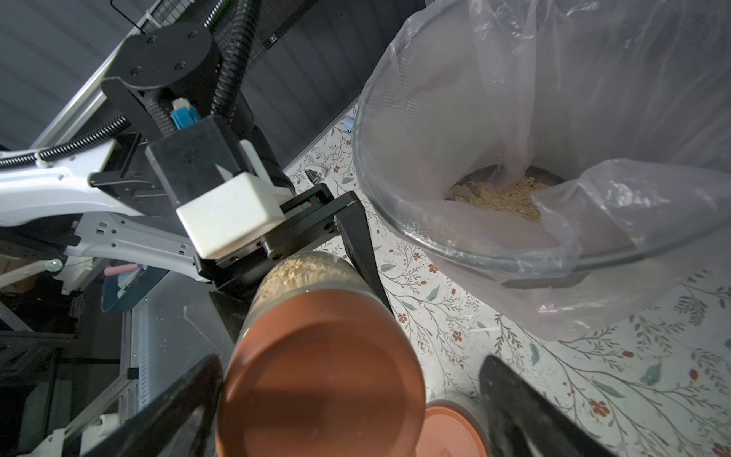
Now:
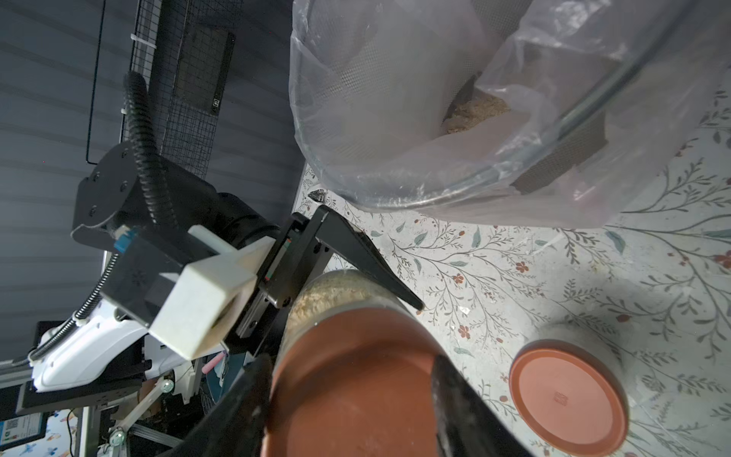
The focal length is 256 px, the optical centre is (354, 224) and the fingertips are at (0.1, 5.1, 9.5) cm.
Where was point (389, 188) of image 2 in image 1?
[424, 226]
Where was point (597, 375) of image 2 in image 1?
[482, 450]
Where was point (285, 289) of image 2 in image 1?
[284, 245]
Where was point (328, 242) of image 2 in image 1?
[344, 226]
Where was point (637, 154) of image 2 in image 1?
[596, 305]
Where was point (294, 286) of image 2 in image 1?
[289, 247]
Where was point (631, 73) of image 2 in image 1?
[638, 257]
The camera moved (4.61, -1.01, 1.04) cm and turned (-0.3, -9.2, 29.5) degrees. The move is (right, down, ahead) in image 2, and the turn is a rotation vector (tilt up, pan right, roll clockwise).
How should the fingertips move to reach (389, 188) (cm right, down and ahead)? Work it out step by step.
Same point in image 1: (424, 226)
Lens distortion: small
With the camera's turn undone = (424, 226) rotated by (0.3, 9.2, -29.5) degrees = (460, 177)
Parallax in x = 460 - 389 = 71 px
Pixels from centre = 460 - 354 = 106 px
Depth = (focal length * move right - pixels from centre * move ahead) / parallax = (256 * 4.61 - 106 * 1.04) / 71 = (1180.16 - 110.24) / 71 = 1069.92 / 71 = 15.1 cm
Right of the camera = (x - centre x) * depth / focal length = (389 - 354) * 15.1 / 256 = 2.1 cm
Down from the camera = (y - centre y) * depth / focal length = (188 - 224) * 15.1 / 256 = -2.1 cm
Offset = (right, down, depth) - fingertips = (2.1, -2.1, 15.1) - (0.1, 5.1, 9.5) = (2.0, -7.2, 5.6) cm
Between the fingers? no
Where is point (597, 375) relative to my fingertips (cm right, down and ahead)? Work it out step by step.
Same point in image 1: (482, 450)
Lens distortion: small, but non-square pixels can throw off triangulation
Depth ≈ 20.9 cm
Right of the camera ≈ 19.9 cm
Down from the camera ≈ 11.5 cm
Offset = (right, down, depth) - fingertips = (19.9, 11.5, 20.9) - (0.1, 5.1, 9.5) = (19.8, 6.4, 11.4) cm
Between the fingers? no
